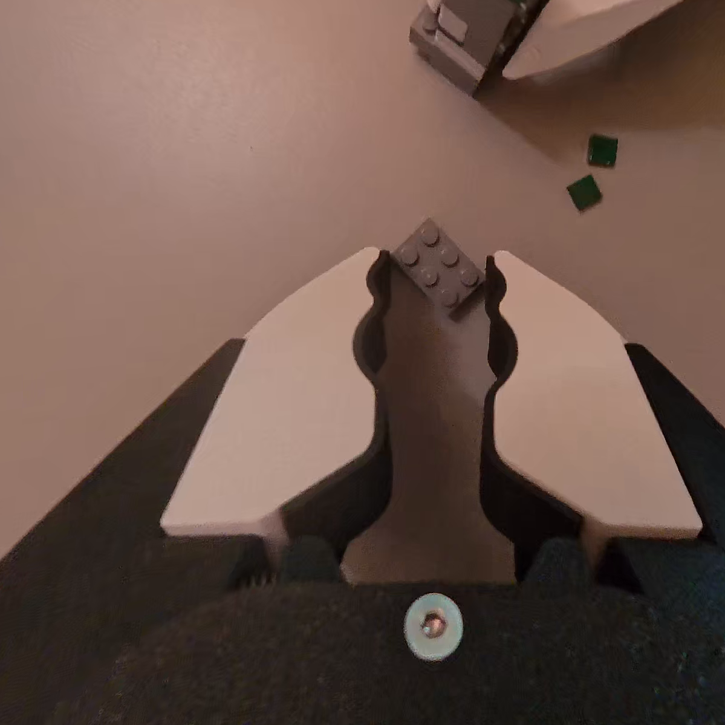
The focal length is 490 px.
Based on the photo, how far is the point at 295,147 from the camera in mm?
143

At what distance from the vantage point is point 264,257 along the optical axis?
150 millimetres

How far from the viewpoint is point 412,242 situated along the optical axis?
0.451ft

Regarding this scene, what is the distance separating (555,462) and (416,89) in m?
0.12

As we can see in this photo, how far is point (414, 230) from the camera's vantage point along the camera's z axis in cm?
14.3

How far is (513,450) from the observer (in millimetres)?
72

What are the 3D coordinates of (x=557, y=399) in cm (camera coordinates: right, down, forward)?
(3.3, 0.6, 7.8)

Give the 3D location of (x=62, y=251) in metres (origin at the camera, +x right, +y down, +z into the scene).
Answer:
(-0.086, -0.035, 0.157)

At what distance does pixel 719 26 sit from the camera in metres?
0.12

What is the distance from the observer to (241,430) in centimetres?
8.0

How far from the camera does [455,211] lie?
5.54 inches

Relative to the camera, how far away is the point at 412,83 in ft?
0.44

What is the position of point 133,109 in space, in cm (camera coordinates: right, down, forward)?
(-6.5, -7.5, 14.6)

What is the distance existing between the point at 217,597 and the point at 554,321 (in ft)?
0.23
